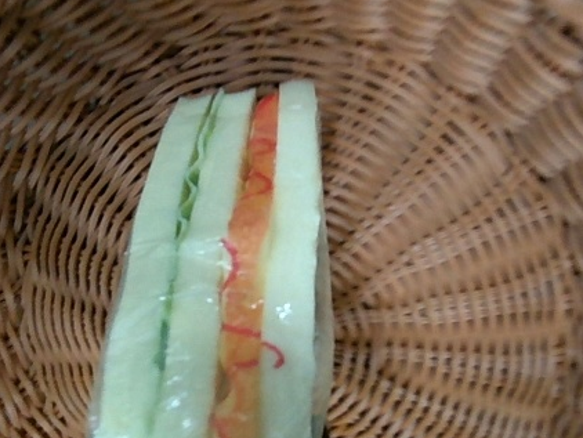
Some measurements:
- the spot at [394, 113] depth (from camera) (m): 0.184
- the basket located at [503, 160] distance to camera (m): 0.181
